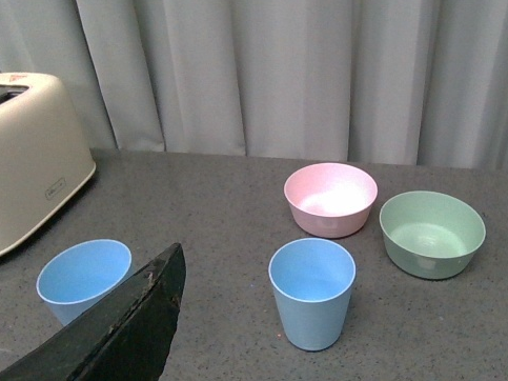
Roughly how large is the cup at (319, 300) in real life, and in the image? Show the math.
Physical size: about 9.9 cm
Endpoints: (304, 238), (330, 345)
Size in pixels = sqrt((330 - 304)^2 + (345 - 238)^2) = 110 px
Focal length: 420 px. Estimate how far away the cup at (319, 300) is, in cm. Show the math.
Depth = focal length * physical size / size in pixels = 420 * 9.9 / 110 = 37.8 cm
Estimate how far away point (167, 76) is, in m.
0.645
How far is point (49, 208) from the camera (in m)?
0.544
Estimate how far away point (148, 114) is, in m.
0.674
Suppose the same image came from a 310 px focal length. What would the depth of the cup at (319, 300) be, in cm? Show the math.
Depth = focal length * physical size / size in pixels = 310 * 9.9 / 110 = 27.9 cm
